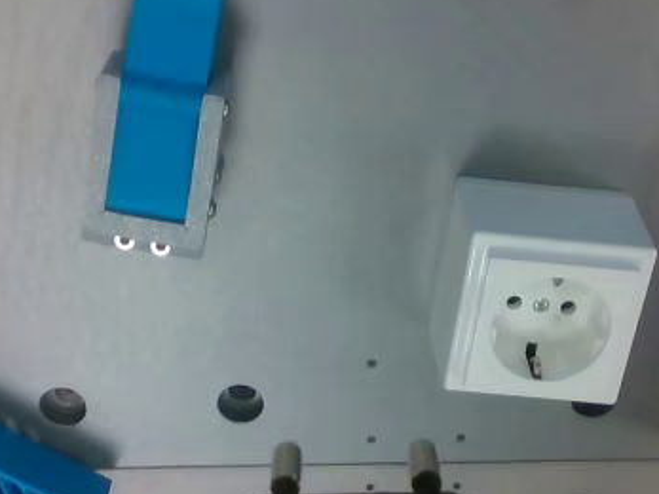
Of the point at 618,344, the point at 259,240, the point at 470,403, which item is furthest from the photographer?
the point at 470,403

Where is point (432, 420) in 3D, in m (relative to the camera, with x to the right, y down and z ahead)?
(0.041, 0.070, 0.458)

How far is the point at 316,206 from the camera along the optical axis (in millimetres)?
414

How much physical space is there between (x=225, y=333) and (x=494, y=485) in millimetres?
132

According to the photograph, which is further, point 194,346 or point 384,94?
point 194,346

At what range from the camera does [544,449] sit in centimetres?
46.5

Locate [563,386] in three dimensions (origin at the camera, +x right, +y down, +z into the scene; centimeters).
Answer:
(8.0, 4.8, 39.2)

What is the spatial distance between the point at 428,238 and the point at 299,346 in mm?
67

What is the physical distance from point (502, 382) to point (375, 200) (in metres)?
0.080

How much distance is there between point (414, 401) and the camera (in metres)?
0.453

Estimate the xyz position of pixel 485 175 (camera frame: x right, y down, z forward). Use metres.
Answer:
(0.056, -0.025, 0.410)

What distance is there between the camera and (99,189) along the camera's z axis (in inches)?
14.47

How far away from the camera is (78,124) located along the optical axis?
0.400m

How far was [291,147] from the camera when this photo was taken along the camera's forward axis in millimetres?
404

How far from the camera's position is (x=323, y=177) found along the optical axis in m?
0.410

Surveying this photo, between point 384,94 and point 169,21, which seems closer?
point 169,21

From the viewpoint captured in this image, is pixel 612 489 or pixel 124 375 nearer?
pixel 124 375

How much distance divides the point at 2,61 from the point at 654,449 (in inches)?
11.50

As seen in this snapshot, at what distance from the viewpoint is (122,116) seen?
1.173 feet

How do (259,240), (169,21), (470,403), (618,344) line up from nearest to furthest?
1. (169,21)
2. (618,344)
3. (259,240)
4. (470,403)

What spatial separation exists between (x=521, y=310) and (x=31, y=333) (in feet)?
0.605

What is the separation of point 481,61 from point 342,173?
0.203 feet

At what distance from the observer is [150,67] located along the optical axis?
35.7cm
